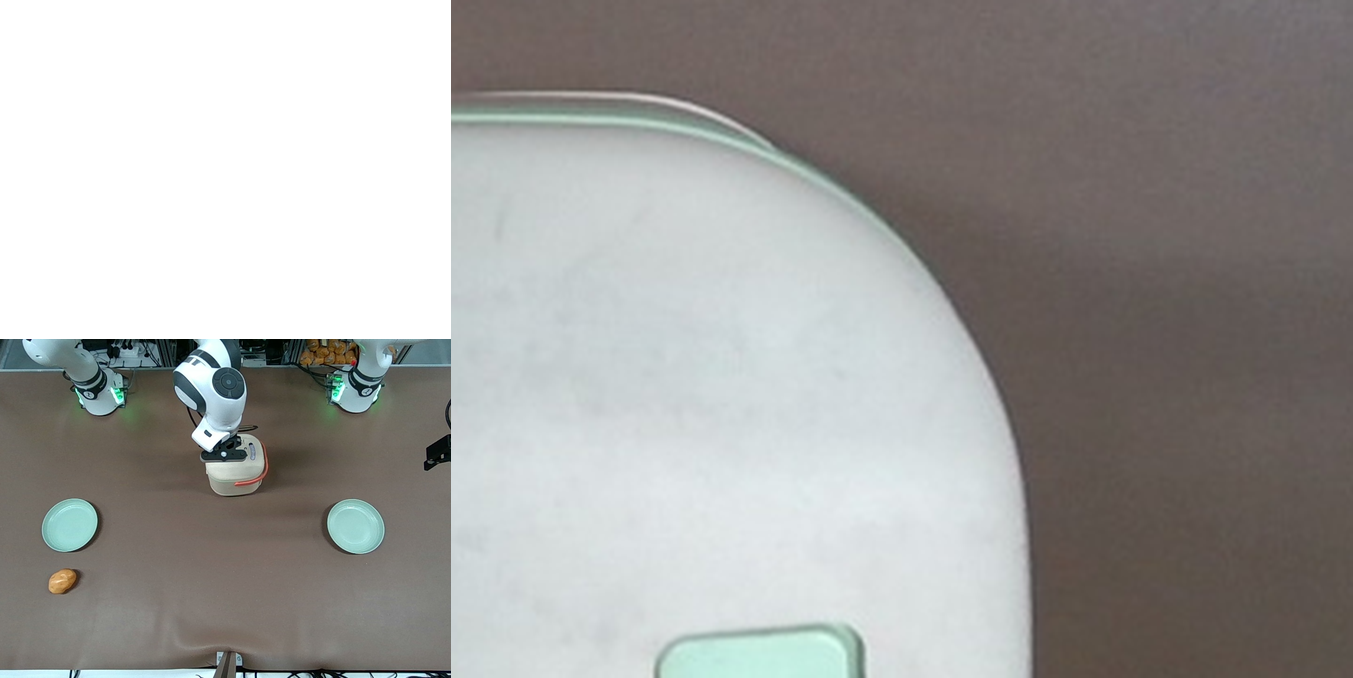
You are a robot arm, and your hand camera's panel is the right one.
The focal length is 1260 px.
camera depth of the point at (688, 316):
14.4 cm
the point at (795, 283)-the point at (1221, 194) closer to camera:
the point at (795, 283)
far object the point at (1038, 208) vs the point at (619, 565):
the point at (1038, 208)
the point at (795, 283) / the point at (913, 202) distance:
18.3 cm
